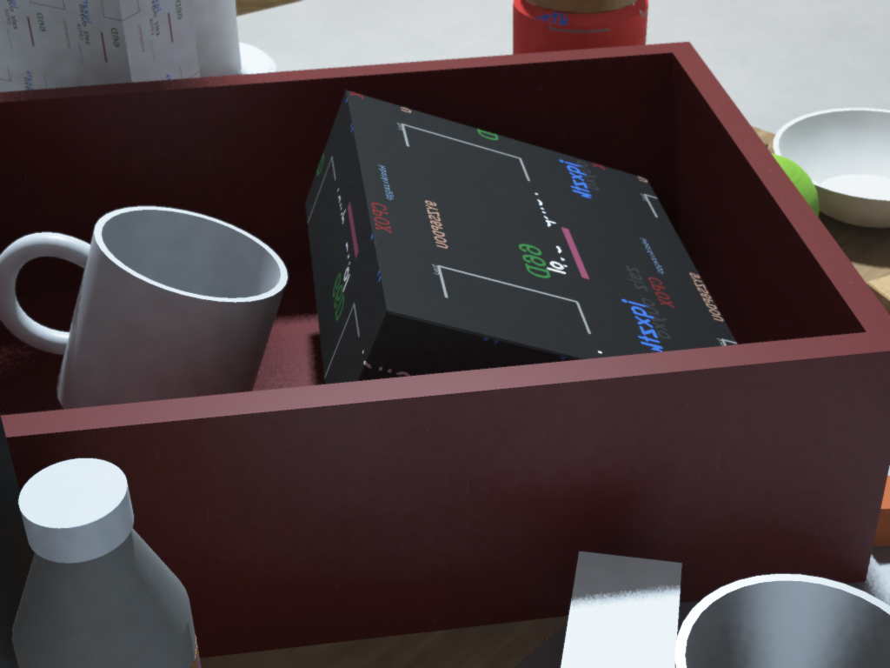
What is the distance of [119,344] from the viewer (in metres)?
0.569

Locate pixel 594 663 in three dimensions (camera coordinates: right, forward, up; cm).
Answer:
(5.3, 48.6, -11.5)

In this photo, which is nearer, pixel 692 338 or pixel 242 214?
pixel 692 338

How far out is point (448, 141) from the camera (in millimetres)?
691

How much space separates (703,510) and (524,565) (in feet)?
0.244

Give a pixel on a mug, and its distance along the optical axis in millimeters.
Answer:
[150,319], 561 millimeters

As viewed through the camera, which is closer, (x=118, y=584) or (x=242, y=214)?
(x=118, y=584)

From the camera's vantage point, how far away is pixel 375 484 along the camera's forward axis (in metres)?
0.519

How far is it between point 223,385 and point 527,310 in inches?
5.22

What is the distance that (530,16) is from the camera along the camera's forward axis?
80.6cm

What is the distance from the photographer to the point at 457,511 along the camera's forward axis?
1.747 feet

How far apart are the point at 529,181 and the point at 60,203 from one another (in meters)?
0.260

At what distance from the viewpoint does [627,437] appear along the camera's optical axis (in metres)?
0.523

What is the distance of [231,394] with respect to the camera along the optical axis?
1.649 feet

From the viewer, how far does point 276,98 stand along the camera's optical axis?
736 millimetres

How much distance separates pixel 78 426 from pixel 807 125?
0.551m

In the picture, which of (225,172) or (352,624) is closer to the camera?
(352,624)

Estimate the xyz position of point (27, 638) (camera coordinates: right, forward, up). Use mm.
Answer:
(-121, 402, -88)
